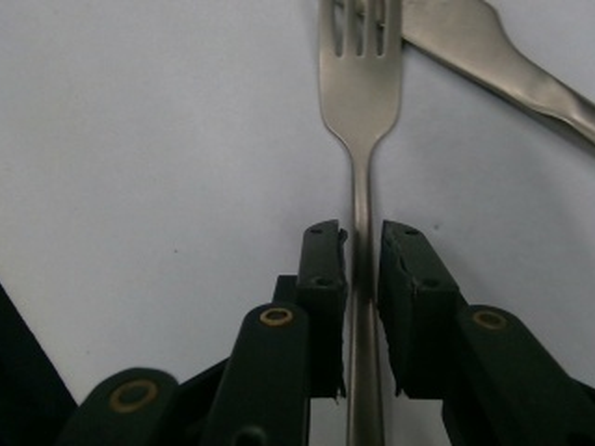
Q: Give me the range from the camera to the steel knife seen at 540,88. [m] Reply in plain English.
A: From where the picture was taken, the steel knife seen at 540,88 is about 0.108 m away.
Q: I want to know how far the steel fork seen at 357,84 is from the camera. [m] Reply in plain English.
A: In this image, the depth of the steel fork seen at 357,84 is roughly 0.114 m.
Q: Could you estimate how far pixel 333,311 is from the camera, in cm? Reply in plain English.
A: Looking through the camera, pixel 333,311 is about 7.1 cm away.
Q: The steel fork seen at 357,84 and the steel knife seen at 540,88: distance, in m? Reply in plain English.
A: Measured in 3D, the distance from the steel fork seen at 357,84 to the steel knife seen at 540,88 is 0.051 m.
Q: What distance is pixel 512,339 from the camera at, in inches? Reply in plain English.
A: The camera is separated from pixel 512,339 by 2.4 in.
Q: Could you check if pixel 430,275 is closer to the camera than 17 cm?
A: yes
